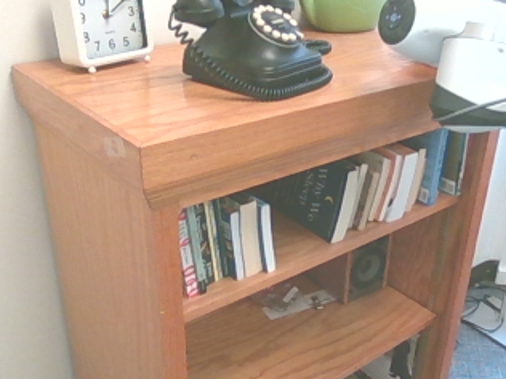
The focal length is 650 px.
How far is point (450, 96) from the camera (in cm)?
81.3
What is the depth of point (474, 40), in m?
0.79
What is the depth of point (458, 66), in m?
0.80
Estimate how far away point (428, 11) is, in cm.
80.6
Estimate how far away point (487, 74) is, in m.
0.79
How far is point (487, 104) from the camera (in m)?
0.79
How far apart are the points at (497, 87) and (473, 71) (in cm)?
3.6
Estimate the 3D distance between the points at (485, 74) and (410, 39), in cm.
10.4
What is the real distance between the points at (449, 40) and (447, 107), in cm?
8.6
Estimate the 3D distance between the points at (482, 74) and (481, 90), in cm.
1.9
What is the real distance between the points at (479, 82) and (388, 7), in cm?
15.7
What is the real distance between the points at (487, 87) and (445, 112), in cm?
5.8
